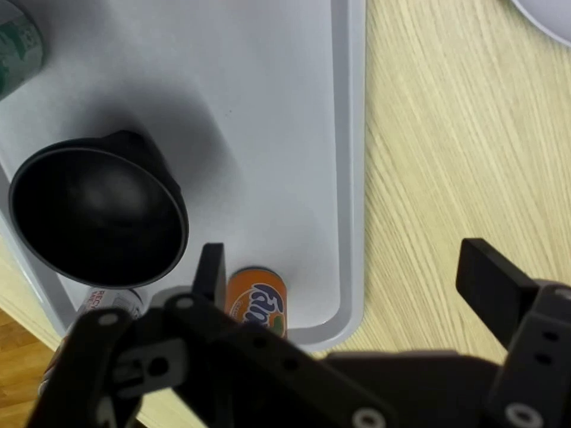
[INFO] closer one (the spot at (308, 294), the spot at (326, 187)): spot at (326, 187)
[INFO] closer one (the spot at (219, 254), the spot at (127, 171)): spot at (219, 254)
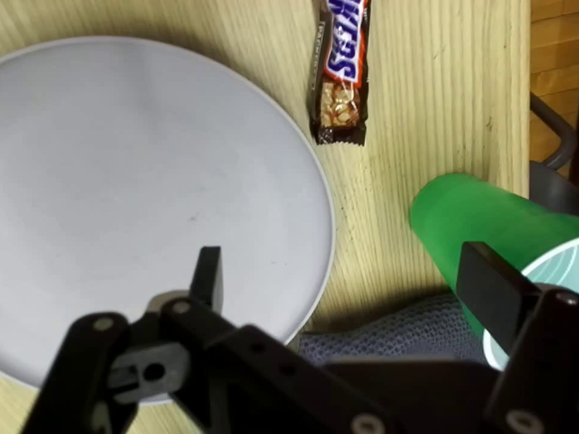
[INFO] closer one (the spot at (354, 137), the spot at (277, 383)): spot at (277, 383)
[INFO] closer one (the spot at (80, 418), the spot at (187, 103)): spot at (80, 418)
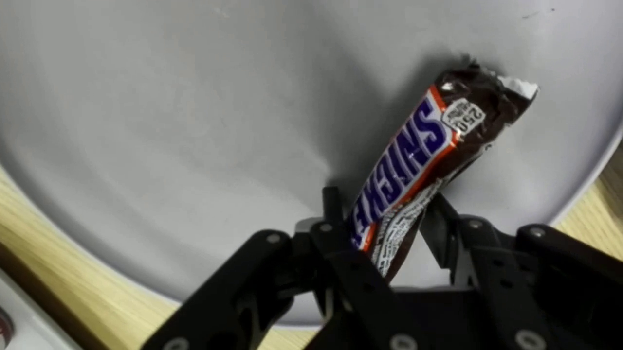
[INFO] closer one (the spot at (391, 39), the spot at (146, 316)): spot at (391, 39)
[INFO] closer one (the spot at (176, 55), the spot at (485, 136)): spot at (485, 136)
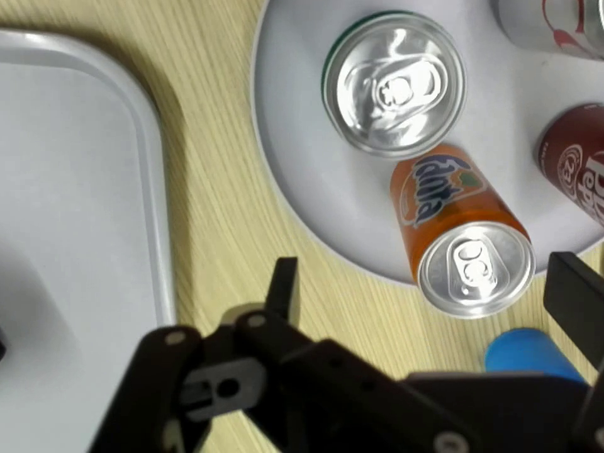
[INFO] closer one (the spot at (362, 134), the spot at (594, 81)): spot at (362, 134)
